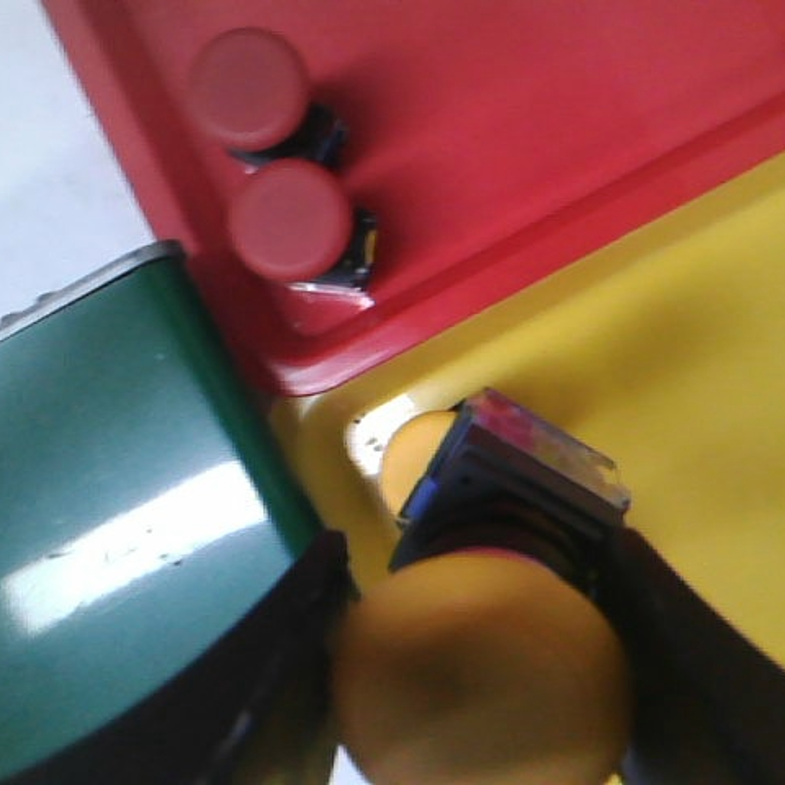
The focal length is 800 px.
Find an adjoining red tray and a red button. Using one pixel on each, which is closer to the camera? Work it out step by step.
Adjoining red tray: pixel (525, 130), depth ≈ 33.5 cm
Red button: pixel (249, 80), depth ≈ 25.8 cm
Compare the depths: 25.8 < 33.5
Closer to the camera: red button
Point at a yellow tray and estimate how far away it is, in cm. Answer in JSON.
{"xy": [780, 355], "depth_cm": 33.3}
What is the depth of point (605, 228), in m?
0.30
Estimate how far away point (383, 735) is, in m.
0.09
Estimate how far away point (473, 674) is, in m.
0.09
